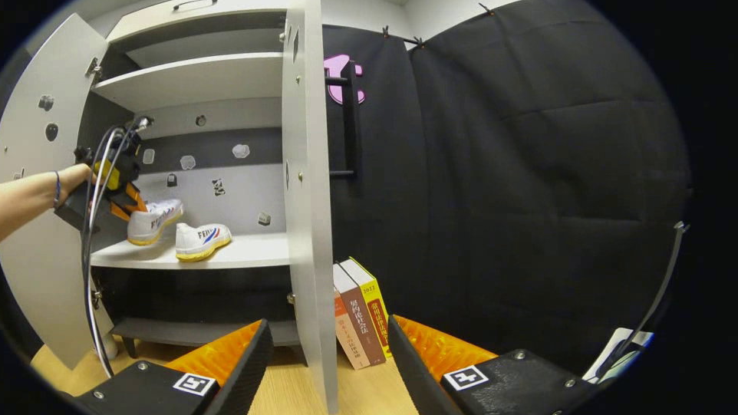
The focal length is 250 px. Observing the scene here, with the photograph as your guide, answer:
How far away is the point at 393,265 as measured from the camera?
1055 millimetres

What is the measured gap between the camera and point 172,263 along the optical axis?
0.320 meters

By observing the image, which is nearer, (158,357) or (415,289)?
(158,357)

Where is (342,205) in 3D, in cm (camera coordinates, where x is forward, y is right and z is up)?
(94.8, -10.2, 1.0)

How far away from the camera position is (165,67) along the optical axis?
0.293 m

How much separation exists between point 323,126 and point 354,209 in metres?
0.809

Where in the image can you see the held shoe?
[154,220]

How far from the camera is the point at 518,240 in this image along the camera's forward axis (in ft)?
2.530

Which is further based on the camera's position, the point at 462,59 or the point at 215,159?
the point at 462,59

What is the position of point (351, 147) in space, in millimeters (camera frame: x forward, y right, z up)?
(217, -14, 62)

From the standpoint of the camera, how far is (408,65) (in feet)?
3.534

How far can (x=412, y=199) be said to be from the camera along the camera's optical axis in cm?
107.1

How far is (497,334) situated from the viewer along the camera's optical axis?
78.6cm

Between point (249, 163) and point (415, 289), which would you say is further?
point (415, 289)

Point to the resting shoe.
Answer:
[202,239]

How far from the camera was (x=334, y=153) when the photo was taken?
943mm

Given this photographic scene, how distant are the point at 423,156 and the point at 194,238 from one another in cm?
98.6

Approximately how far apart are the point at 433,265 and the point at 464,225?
269 millimetres

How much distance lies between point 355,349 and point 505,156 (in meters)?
0.852
